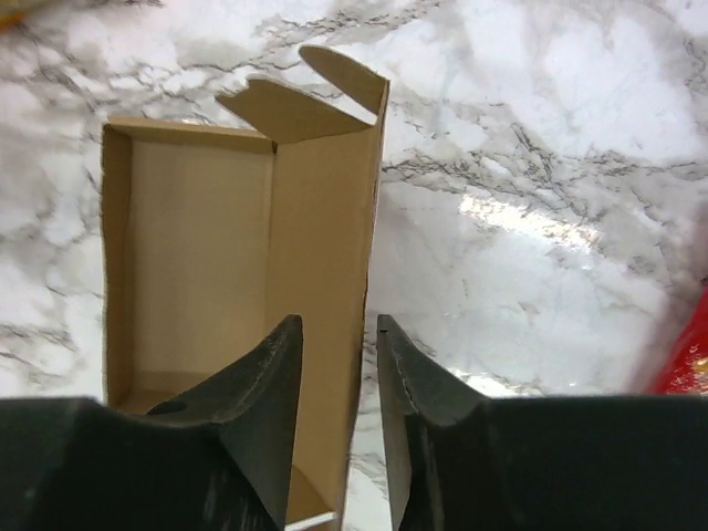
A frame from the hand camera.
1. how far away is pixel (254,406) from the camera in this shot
roughly 0.076 metres
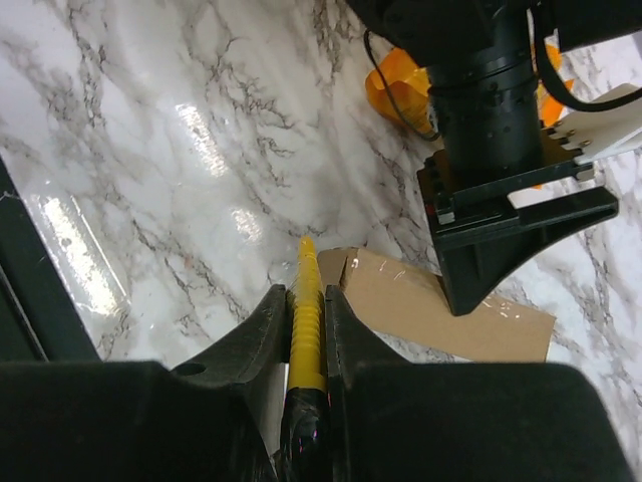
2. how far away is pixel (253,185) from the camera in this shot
roughly 0.354 metres
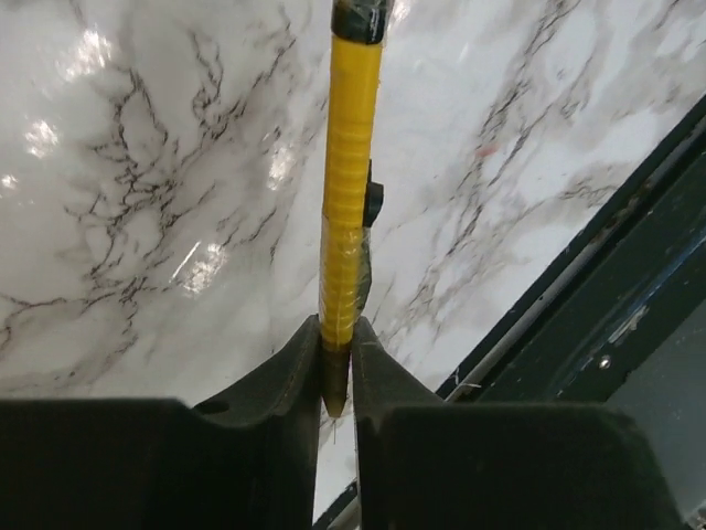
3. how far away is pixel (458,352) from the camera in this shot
roughly 0.265 metres
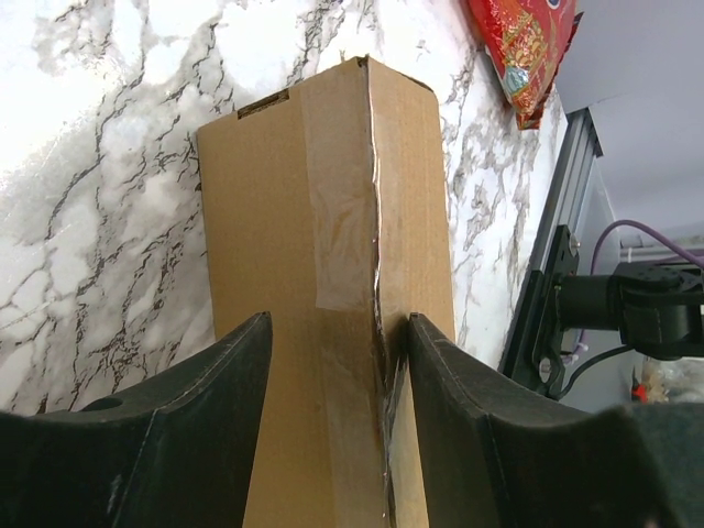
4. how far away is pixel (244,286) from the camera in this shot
roughly 0.178 metres
